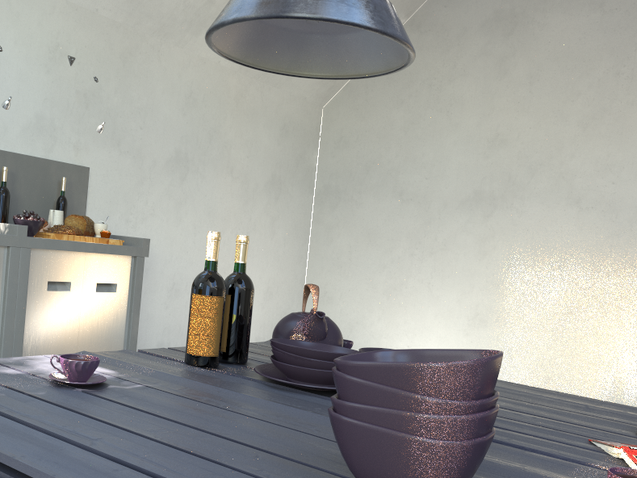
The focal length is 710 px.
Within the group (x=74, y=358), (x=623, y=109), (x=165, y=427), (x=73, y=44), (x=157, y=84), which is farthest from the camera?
(x=623, y=109)

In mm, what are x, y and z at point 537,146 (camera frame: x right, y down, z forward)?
(1509, -633, 5128)

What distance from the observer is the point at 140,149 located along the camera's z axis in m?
4.39

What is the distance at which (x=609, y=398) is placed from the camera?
4.74m

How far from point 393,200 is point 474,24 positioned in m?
1.41

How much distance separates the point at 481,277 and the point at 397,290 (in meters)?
0.67

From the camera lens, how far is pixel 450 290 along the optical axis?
5.37 m

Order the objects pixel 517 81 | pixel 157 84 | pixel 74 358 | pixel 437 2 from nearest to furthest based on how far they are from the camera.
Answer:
pixel 74 358, pixel 157 84, pixel 517 81, pixel 437 2

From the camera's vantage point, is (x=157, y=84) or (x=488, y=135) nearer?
(x=157, y=84)

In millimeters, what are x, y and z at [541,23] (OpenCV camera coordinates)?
(1544, -1489, 5187)

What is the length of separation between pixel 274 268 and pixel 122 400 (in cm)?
438

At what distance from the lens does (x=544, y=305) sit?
16.4 ft

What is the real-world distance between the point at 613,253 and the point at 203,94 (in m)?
2.90

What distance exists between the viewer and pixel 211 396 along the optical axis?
56.2 inches

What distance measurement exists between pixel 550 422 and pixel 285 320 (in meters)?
0.76

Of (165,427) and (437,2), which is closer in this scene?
(165,427)

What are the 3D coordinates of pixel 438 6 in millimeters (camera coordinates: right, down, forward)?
(916, -1762, 5612)

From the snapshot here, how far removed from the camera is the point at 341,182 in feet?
19.5

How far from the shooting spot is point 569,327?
193 inches

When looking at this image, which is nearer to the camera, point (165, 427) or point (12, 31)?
point (165, 427)

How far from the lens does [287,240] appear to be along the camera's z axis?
5.81 metres

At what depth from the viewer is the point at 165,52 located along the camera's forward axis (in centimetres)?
453

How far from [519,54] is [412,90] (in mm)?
818
